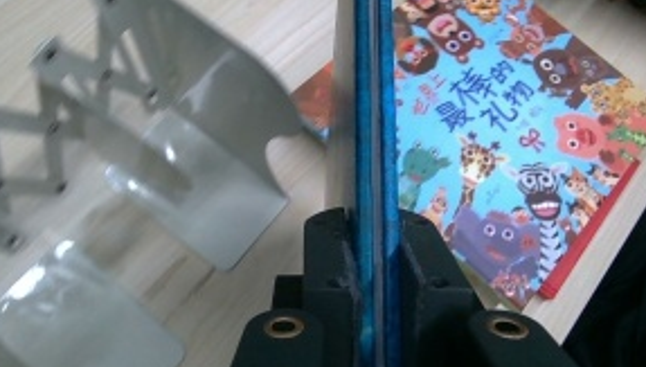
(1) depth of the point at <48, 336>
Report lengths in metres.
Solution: I'd estimate 0.357 metres.
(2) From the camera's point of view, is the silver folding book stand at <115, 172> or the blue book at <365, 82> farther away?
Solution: The silver folding book stand is the farther one.
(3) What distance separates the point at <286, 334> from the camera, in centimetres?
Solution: Around 6.9 centimetres.
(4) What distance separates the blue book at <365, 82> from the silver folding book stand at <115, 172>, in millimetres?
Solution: approx 357 millimetres
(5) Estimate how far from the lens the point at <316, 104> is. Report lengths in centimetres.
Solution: Roughly 41.7 centimetres from the viewpoint.
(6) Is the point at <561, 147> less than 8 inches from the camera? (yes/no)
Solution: No.
